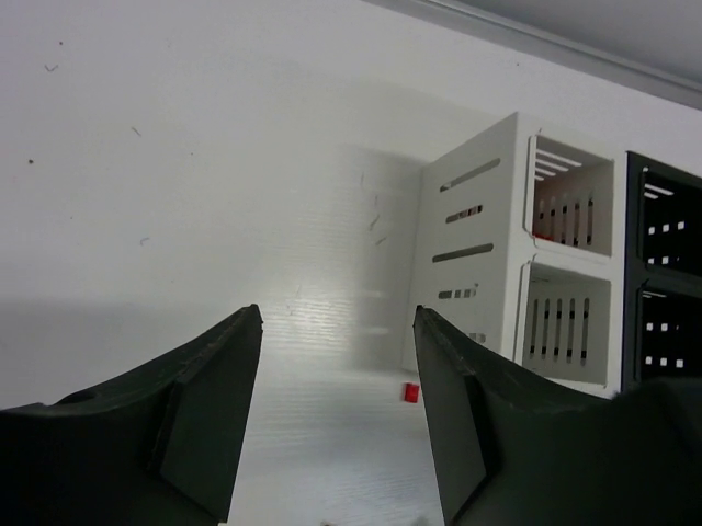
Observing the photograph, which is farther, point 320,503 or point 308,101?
point 308,101

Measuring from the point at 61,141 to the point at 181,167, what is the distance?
0.080 m

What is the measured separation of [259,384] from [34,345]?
0.153 meters

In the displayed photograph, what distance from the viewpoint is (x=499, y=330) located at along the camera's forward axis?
0.886 ft

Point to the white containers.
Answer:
(483, 252)

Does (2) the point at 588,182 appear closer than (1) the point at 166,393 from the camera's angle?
No

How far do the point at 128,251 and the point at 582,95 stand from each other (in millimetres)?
512

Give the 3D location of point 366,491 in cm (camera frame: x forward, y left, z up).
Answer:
(35.6, -1.0, -19.0)

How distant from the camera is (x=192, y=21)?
1.131 ft

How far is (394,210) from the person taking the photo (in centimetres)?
39.5

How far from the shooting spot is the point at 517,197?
0.283 metres

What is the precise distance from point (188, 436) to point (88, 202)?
11.07 inches

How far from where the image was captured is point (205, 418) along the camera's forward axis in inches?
3.69

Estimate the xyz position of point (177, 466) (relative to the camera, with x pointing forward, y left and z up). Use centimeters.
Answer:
(7.9, 3.3, -3.8)

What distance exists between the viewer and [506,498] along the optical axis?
0.066 m

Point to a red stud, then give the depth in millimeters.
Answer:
[411,391], 376 millimeters

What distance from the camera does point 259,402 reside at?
0.332m

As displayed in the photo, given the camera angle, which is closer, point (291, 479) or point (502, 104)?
point (291, 479)

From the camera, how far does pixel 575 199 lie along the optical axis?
1.141 feet
